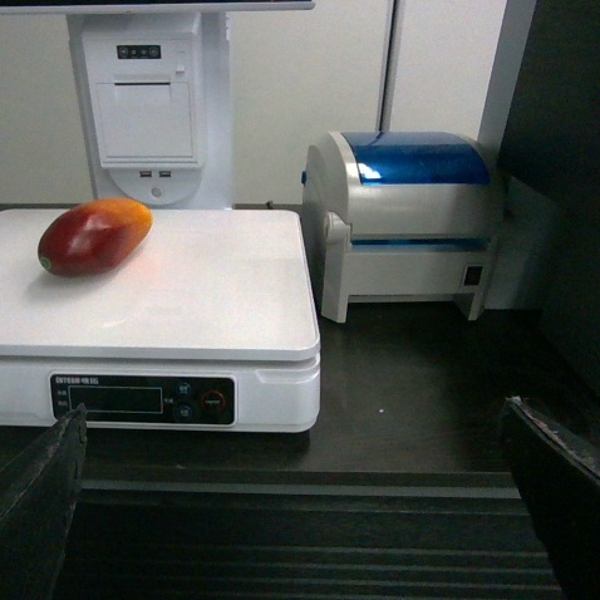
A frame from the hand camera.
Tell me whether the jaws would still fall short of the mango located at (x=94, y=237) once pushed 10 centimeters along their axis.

yes

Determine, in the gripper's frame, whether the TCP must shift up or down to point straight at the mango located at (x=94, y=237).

down

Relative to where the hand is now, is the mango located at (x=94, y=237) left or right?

left

